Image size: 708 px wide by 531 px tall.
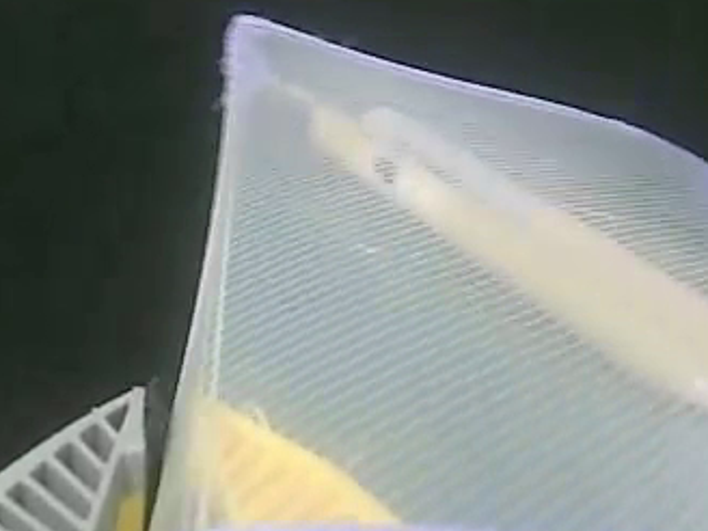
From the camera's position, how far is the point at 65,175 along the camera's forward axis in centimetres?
26.1

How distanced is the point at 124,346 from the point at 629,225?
13.9 cm

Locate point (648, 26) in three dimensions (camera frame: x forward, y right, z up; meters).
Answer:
(0.299, 0.086, 0.070)

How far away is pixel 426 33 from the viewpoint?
28.6 centimetres

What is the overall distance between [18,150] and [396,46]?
0.110 meters

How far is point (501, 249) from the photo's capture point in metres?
0.250

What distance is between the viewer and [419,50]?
28.5 centimetres

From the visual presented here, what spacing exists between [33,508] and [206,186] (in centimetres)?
17.4

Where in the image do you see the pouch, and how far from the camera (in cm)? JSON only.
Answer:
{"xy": [529, 301], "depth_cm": 24.1}

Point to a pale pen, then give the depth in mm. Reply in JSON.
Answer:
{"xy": [592, 292], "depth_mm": 249}

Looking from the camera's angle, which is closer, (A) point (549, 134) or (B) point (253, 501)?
(B) point (253, 501)

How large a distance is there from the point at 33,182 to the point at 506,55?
0.139 metres

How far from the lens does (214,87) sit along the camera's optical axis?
27.2 cm

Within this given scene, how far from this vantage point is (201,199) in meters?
0.268

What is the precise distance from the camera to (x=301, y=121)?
257mm

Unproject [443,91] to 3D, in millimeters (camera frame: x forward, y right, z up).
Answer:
(279, 25, 49)

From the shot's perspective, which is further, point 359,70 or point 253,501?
point 359,70

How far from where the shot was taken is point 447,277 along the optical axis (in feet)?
0.780
